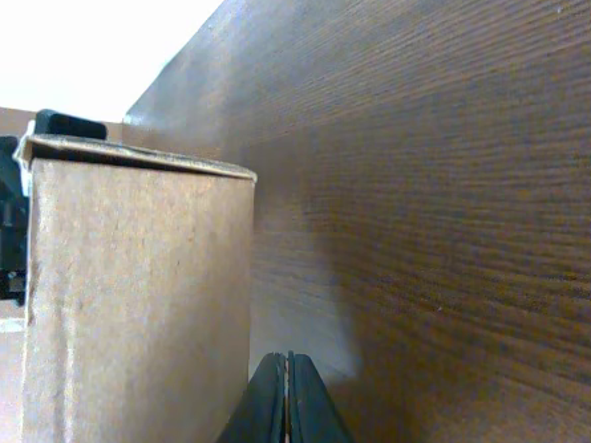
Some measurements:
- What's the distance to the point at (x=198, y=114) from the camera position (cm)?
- Roughly 44.0 cm
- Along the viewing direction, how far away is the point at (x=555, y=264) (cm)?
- Roughly 13.2 cm
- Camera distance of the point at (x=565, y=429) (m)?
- Roughly 0.129 m
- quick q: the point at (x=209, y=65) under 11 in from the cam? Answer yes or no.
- No
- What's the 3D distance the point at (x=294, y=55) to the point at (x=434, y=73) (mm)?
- Roughly 124 mm
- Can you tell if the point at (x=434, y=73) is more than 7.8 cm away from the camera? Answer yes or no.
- Yes
